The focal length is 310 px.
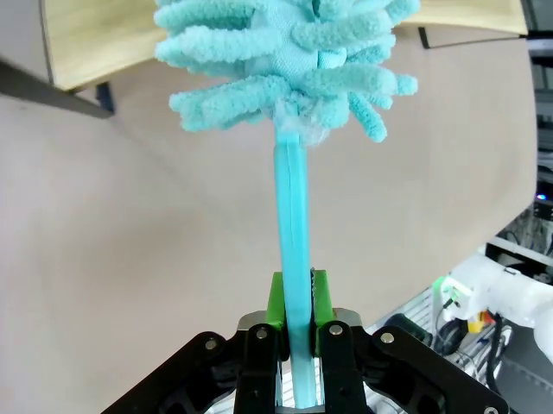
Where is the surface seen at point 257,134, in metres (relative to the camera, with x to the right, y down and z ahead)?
(-0.021, -0.078, 0.307)

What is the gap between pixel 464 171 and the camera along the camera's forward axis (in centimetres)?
44.9

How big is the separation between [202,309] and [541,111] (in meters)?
1.843

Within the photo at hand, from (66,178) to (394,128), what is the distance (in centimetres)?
37.6

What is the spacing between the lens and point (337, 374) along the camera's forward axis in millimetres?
83

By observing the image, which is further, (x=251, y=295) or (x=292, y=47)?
(x=251, y=295)

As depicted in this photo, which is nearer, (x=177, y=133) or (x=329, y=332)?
(x=329, y=332)

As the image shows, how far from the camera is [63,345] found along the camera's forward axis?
275 millimetres

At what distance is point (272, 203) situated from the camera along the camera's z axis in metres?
0.333

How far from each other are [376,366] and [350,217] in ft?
0.948

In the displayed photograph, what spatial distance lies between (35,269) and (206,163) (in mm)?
212

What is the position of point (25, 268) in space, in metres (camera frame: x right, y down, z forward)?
(-0.259, 0.058, 0.243)

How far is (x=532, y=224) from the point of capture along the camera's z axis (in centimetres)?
244.6

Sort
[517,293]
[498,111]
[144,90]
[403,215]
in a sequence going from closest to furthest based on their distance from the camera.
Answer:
[144,90]
[403,215]
[498,111]
[517,293]

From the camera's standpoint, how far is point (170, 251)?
0.302 meters

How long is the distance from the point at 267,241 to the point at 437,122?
0.298 m

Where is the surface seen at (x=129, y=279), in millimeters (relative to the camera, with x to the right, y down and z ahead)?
(-153, 69, 291)

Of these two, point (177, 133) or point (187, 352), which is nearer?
point (187, 352)

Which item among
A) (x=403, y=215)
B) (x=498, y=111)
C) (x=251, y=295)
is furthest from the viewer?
(x=498, y=111)

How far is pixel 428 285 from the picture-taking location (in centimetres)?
48.1

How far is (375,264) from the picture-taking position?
0.414 m

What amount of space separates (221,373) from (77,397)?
13.90 inches

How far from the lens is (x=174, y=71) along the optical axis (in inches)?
10.23
